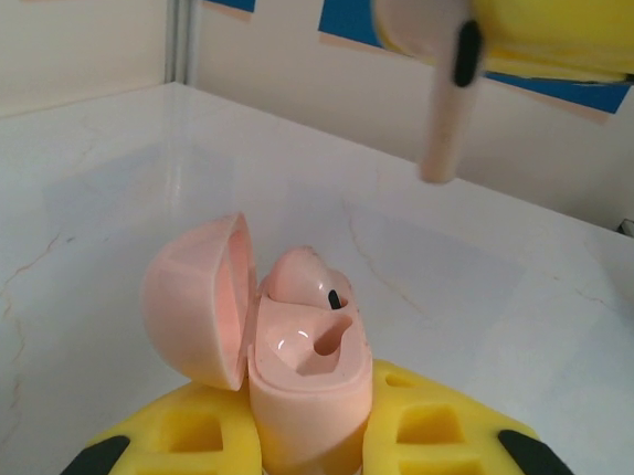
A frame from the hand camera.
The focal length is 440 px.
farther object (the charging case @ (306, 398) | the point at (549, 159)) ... The point at (549, 159).
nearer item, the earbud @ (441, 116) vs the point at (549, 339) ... The earbud @ (441, 116).
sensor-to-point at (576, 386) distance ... 30.5 cm.
